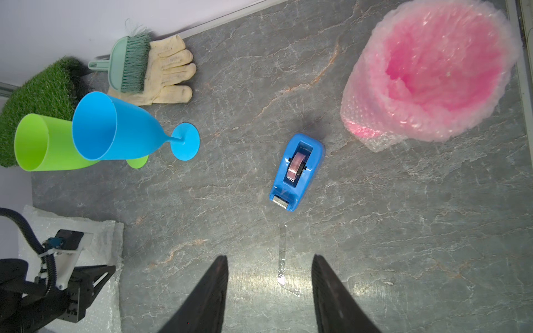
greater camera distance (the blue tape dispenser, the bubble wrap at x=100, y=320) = the bubble wrap
